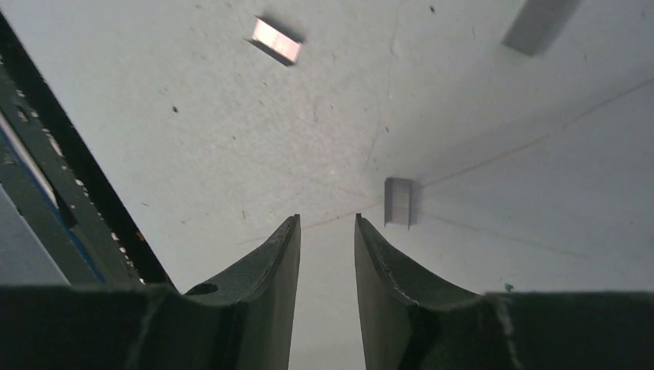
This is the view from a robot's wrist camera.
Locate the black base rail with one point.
69,200

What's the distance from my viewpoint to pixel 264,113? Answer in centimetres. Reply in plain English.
18.3 cm or so.

